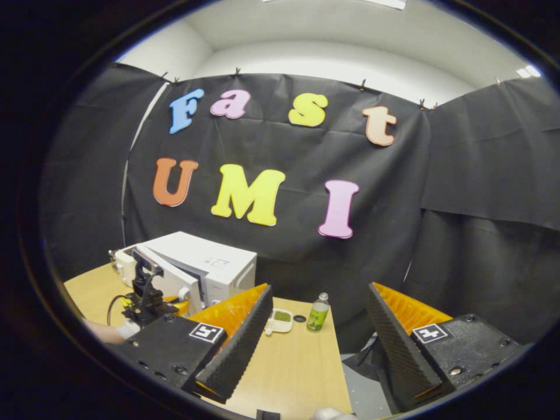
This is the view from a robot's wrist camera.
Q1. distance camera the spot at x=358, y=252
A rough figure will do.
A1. It's about 0.87 m away.

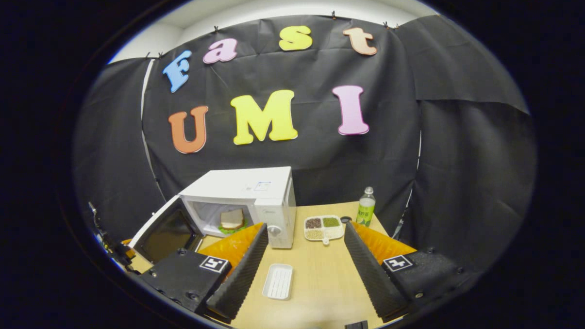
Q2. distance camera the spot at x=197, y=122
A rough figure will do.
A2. It's about 0.79 m away.

